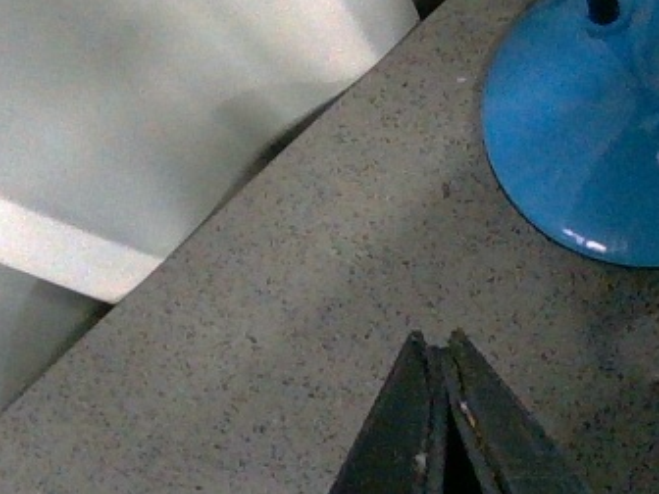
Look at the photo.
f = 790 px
Query: the camera and point (89, 461) more than 22 centimetres apart? Write 1 for yes and 0 for no.
Result: 1
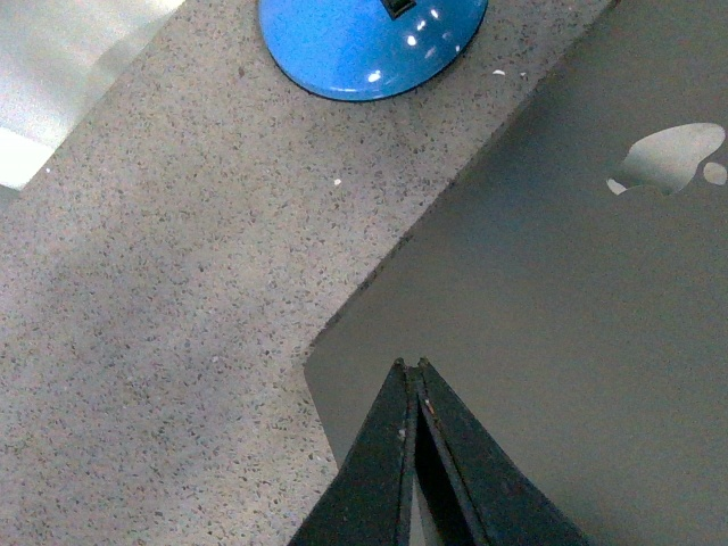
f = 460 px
Query: the camera and point (160, 524) more than 60 centimetres apart? Write 1 for yes and 0 for no.
Result: 0
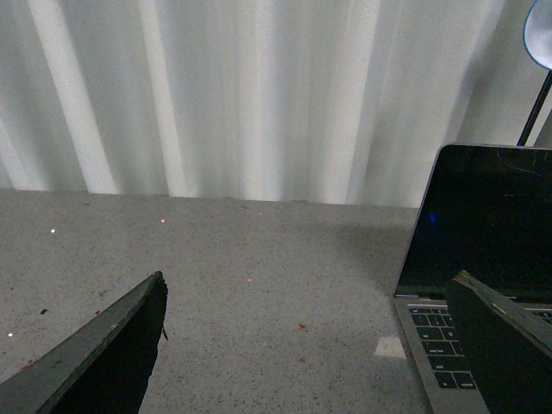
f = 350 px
Query: the camera and point (375, 49) more than 80 centimetres apart? Write 1 for yes and 0 for no.
Result: 0
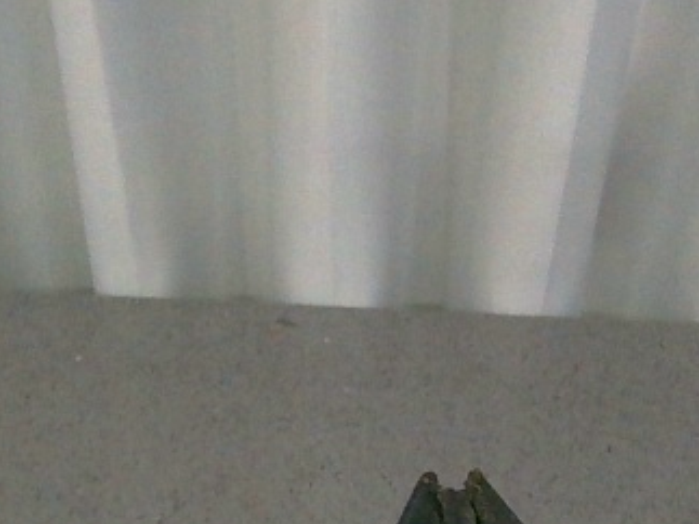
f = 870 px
Query: the camera and point (249, 256) more than 40 centimetres apart? Write 1 for yes and 0 for no.
Result: 1
